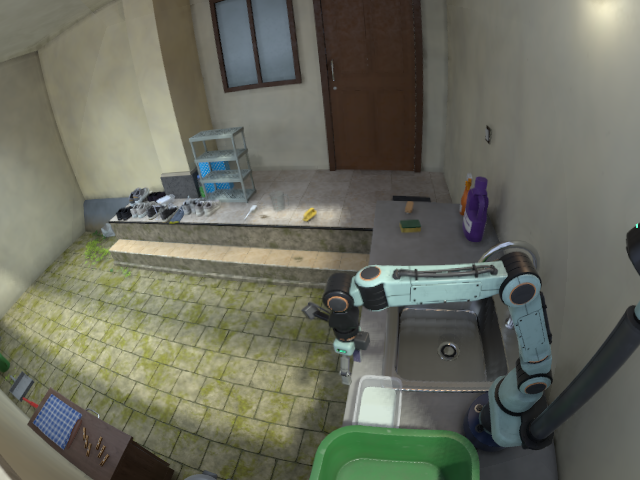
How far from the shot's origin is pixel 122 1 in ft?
6.400

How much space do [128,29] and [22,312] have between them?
330.1cm

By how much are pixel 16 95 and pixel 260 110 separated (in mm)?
3270

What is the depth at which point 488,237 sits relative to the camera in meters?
1.362

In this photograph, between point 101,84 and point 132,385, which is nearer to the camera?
point 132,385

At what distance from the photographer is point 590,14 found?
1.401 ft

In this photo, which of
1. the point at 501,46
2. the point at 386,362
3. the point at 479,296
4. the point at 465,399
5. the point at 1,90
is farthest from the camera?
the point at 1,90

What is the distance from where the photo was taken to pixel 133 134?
296.2 cm

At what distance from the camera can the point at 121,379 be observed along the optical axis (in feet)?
6.075

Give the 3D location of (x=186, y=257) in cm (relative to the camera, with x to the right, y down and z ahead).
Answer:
(-120.6, 15.8, 267.4)

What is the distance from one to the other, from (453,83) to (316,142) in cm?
150.7

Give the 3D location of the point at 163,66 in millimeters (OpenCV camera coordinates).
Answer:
(-1428, -1584, 2333)

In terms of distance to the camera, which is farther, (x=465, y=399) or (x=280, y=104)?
(x=280, y=104)

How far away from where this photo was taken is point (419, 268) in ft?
1.433

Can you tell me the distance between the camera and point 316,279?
2480mm

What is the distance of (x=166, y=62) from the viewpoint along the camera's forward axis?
2351 millimetres

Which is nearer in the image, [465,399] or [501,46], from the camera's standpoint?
[465,399]

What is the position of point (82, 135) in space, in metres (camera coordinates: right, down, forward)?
(-3.049, -1.341, 3.093)

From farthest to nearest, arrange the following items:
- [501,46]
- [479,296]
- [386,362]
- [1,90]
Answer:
[1,90] → [501,46] → [386,362] → [479,296]

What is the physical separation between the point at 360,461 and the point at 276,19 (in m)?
3.249

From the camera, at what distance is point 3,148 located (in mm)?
2302

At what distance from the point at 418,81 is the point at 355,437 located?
2830 mm

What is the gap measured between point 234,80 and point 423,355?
3.053 meters
